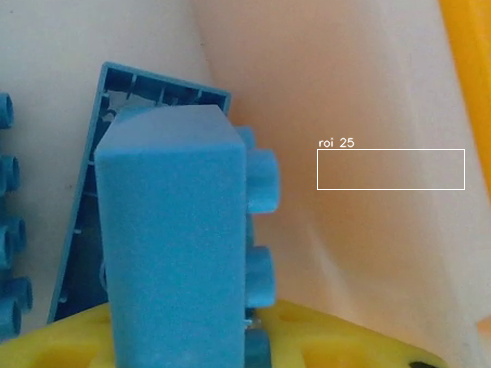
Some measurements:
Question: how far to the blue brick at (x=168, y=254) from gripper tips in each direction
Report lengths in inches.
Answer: Approximately 0.2 in to the left, 1.4 in up and 0.9 in back.

